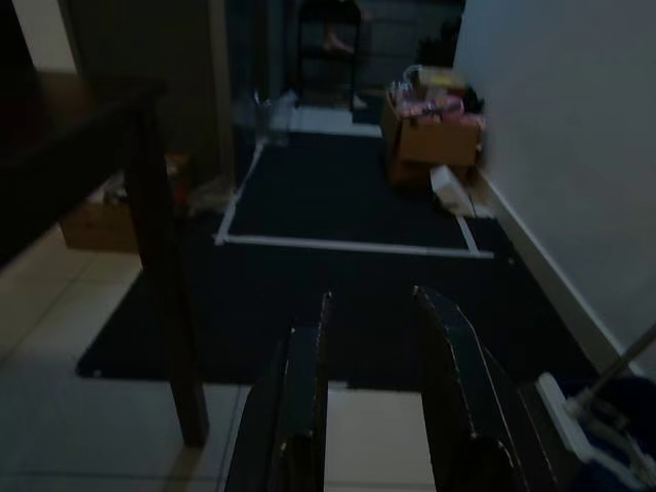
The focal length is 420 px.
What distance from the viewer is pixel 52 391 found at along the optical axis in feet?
2.994

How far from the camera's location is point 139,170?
49.8 centimetres

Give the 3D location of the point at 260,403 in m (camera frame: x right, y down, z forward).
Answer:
(-0.012, 0.027, 0.073)

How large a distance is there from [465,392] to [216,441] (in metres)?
0.901

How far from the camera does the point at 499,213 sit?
160.3 cm

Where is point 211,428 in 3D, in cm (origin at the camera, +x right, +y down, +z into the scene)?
(-24.9, 37.9, 86.9)

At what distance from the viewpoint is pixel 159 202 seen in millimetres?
542

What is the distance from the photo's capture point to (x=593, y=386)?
844 millimetres

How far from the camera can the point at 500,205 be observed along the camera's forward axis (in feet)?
5.245

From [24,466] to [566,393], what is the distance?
1.126m

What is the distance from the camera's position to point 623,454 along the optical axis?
0.861 metres

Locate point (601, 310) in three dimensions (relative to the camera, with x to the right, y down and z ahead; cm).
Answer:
(70.6, 16.1, 107.5)

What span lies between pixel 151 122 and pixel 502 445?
0.505 m

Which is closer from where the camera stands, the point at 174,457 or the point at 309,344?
the point at 309,344

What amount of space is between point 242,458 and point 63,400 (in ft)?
3.442

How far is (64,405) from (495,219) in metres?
1.507

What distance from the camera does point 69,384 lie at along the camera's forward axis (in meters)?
0.926

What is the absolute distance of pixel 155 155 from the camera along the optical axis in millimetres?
498

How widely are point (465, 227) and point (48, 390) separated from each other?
1.381 metres
